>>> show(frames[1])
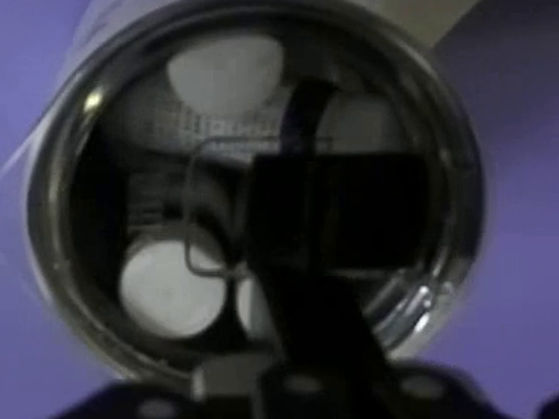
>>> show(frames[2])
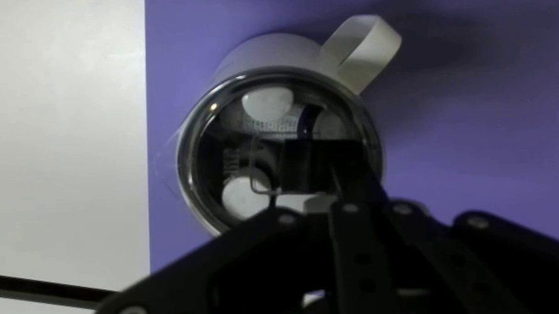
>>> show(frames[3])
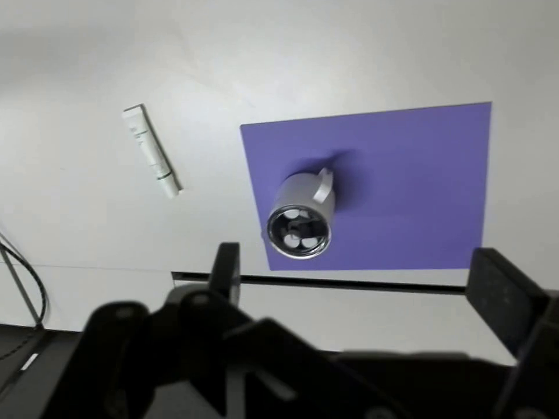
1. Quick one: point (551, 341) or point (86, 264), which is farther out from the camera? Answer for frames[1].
point (551, 341)
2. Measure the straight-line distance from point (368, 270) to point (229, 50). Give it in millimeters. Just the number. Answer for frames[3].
393
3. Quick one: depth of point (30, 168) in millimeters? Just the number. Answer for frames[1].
188
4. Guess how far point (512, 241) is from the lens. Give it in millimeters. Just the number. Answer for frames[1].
312
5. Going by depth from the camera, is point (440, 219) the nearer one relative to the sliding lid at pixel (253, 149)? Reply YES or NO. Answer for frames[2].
NO
